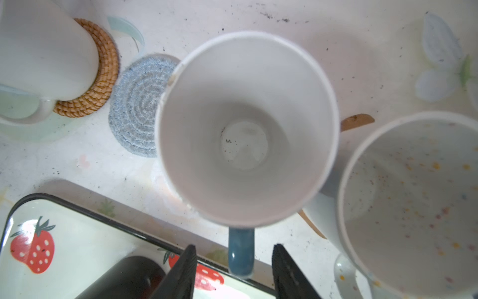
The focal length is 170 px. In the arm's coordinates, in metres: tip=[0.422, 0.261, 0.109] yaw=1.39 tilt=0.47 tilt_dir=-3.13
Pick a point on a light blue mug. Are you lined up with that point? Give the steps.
Light blue mug: pixel (246, 124)
Going straight down, the gripper lands at: (232, 254)
Gap right in the picture ≈ 0.007 m
Gap up in the picture ≈ 0.084 m
Picture right, in the arm's axes = (cos(yaw), sin(yaw)) = (cos(1.39), sin(1.39)) = (0.180, 0.984)
Picture up, in the arm's axes = (-sin(yaw), cos(yaw)) = (-0.984, 0.180)
Move = gap right × picture right + gap up × picture up = 0.007 × (0.180, 0.984) + 0.084 × (-0.984, 0.180) = (-0.081, 0.022) m
New position = tip + move = (0.422, 0.261) + (-0.081, 0.022) = (0.341, 0.283) m
Distance to move = √((-0.081)² + 0.022²) = 0.084 m
Lined up (within 0.02 m)? 0.084 ≥ 0.02, so no
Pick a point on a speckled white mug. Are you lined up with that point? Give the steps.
Speckled white mug: pixel (414, 193)
Going straight down, the gripper lands at: (232, 254)
Gap right in the picture ≈ 0.135 m
Gap up in the picture ≈ 0.026 m
Picture right, in the arm's axes = (cos(yaw), sin(yaw)) = (cos(1.39), sin(1.39)) = (0.180, 0.984)
Picture up, in the arm's axes = (-sin(yaw), cos(yaw)) = (-0.984, 0.180)
Move = gap right × picture right + gap up × picture up = 0.135 × (0.180, 0.984) + 0.026 × (-0.984, 0.180) = (-0.001, 0.138) m
New position = tip + move = (0.422, 0.261) + (-0.001, 0.138) = (0.421, 0.399) m
Distance to move = √((-0.001)² + 0.138²) = 0.138 m
Lined up (within 0.02 m)? 0.138 ≥ 0.02, so no
